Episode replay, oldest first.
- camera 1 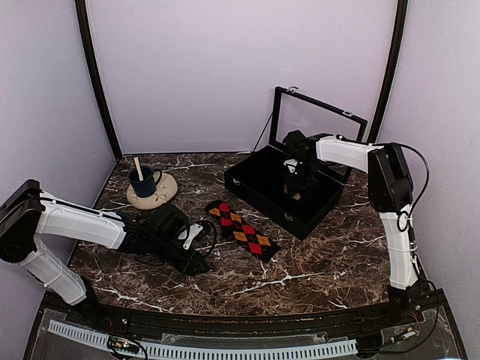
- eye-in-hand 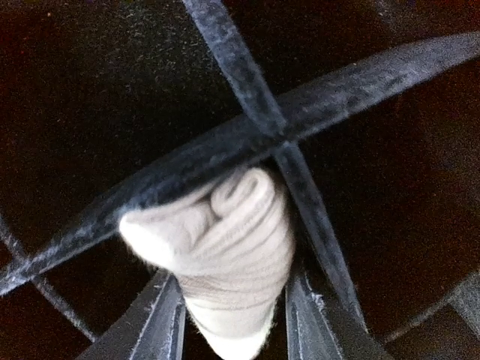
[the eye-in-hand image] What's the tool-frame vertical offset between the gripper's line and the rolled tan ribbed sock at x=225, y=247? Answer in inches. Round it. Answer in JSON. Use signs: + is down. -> {"down_in": -2}
